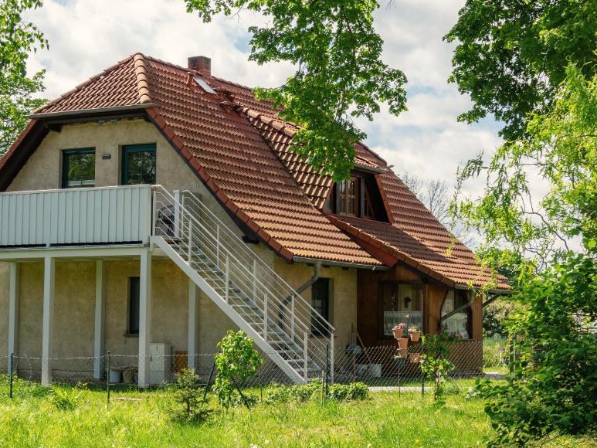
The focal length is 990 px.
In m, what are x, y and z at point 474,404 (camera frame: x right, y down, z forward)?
(2.72, 2.79, 15.37)

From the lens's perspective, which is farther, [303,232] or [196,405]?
[303,232]

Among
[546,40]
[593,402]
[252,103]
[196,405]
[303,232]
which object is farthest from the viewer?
[252,103]

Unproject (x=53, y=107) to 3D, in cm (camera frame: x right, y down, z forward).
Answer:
(-602, -286, 2414)

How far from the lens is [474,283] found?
24.9 metres

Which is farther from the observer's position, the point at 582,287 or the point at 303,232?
the point at 303,232

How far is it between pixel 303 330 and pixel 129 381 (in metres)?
4.23

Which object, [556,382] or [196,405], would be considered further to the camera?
[196,405]

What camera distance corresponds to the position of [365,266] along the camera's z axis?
2335 centimetres

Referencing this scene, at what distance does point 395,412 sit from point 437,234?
49.9 ft

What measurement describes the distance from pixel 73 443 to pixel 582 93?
7128 mm

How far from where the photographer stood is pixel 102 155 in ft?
77.5

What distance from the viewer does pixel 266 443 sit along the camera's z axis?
11.6m

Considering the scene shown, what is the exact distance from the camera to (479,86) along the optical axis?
22.3 meters

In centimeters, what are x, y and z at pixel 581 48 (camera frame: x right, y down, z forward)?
(520, -323, 1841)

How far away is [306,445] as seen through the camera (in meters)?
11.7

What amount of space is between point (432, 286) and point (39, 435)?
14.3 meters

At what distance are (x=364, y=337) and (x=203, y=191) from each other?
19.2 feet

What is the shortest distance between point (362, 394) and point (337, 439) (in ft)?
14.4

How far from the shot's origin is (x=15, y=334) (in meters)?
24.5

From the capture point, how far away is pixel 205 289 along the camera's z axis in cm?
1988

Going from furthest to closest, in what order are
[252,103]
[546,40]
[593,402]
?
[252,103] → [546,40] → [593,402]

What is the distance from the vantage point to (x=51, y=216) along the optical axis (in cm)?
2219
